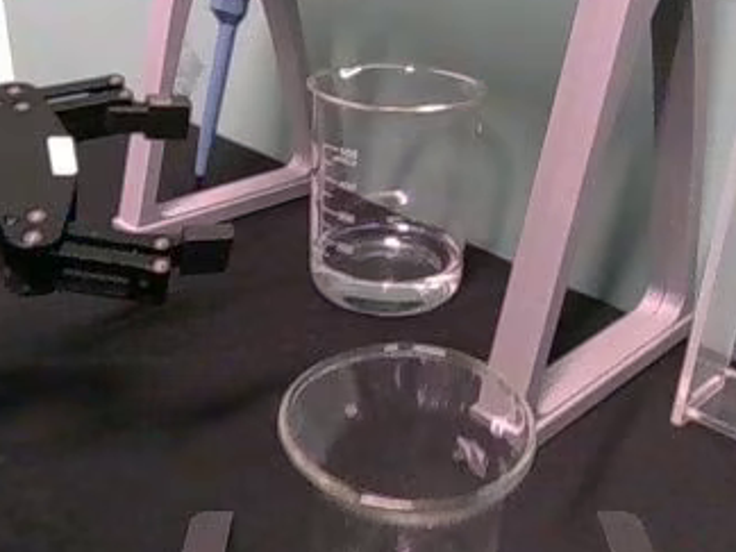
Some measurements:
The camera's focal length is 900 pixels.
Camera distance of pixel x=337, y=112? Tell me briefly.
Around 17.3 inches.
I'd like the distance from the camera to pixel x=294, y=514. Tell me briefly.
About 13.5 inches from the camera.
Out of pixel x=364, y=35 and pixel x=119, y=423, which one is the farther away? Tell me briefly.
Pixel x=364, y=35 is further away.
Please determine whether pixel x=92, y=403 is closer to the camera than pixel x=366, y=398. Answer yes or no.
no
